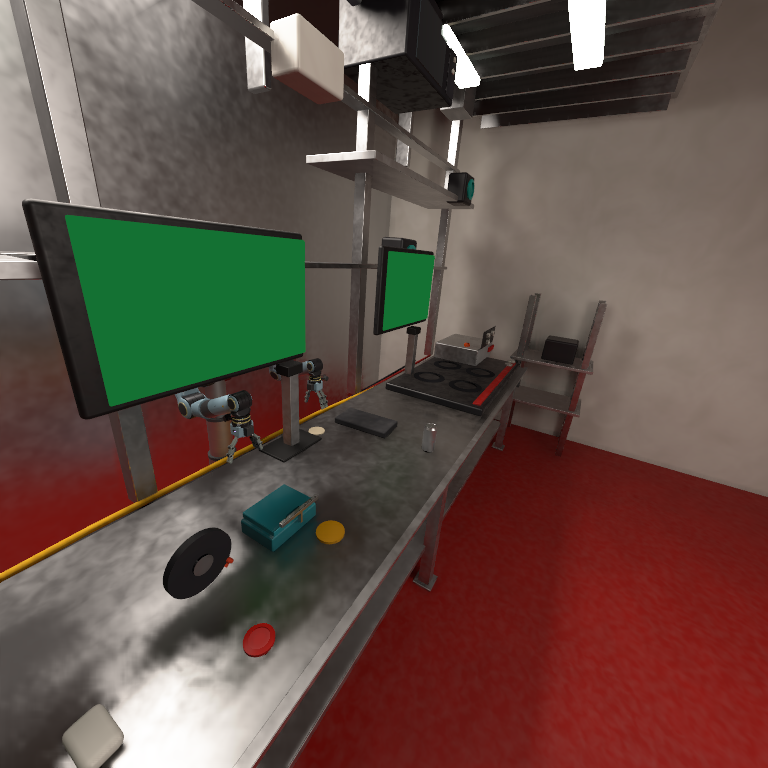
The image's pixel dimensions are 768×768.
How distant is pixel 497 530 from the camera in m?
2.543

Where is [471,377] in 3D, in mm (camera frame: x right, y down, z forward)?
(724, -54, 2807)

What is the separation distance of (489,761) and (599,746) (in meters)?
0.490

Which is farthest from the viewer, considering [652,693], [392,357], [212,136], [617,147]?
[392,357]

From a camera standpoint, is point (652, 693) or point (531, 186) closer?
point (652, 693)

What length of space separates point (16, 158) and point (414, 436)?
7.653ft

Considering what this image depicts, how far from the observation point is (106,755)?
65.8 centimetres

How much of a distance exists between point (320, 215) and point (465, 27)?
1.721 metres

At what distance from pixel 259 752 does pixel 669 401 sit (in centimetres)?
415.3

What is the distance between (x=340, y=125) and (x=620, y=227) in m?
2.829

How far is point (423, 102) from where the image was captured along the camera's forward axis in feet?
7.548

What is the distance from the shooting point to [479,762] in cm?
135.7

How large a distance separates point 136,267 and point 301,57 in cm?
113.2

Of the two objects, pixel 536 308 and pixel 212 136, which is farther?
pixel 536 308

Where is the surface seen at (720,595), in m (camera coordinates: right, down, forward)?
(2.144, 1.348, 2.161)

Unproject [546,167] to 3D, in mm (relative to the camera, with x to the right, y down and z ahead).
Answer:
(1618, -2155, 3376)

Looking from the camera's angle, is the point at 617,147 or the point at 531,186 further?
the point at 531,186

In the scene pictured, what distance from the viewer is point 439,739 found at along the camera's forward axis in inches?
55.63

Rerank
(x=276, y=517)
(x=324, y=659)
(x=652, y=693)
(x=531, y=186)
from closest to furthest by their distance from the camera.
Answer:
(x=324, y=659), (x=276, y=517), (x=652, y=693), (x=531, y=186)

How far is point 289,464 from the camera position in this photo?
1.615 meters

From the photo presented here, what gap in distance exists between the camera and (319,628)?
927mm

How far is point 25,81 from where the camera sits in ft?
5.018

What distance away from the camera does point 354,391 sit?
8.453 feet
